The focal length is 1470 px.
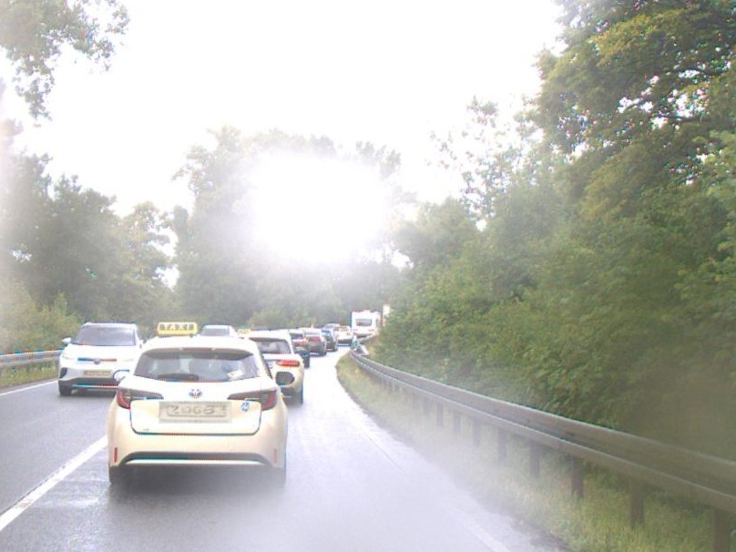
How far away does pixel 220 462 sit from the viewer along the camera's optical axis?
13.3 meters

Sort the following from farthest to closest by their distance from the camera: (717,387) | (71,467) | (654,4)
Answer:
(654,4) → (71,467) → (717,387)

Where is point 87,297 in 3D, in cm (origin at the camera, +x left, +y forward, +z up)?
(1347, 6986, -97)

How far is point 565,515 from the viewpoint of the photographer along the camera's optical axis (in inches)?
453

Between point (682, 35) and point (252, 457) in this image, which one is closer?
point (252, 457)

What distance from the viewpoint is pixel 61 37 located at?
60.9m

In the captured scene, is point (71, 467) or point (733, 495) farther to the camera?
point (71, 467)

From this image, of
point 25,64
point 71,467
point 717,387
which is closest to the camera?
point 717,387

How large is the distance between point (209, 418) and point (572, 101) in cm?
979

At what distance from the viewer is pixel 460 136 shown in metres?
58.1

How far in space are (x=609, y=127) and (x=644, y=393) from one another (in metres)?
7.37

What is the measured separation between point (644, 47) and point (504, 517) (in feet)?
25.1

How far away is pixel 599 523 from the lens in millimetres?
10956

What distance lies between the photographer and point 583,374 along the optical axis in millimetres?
18843

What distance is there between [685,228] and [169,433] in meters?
7.00

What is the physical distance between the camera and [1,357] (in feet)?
142

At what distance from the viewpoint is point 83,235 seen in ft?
224

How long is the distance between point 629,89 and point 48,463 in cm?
914

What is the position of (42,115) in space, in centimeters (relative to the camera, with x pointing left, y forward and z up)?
(1309, 5854, 616)

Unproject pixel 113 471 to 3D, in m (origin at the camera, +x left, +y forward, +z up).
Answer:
(2.34, 13.35, -1.71)

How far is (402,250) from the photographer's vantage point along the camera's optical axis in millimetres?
70896

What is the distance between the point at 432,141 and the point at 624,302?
42353mm

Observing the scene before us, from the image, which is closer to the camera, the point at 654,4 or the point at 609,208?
the point at 654,4
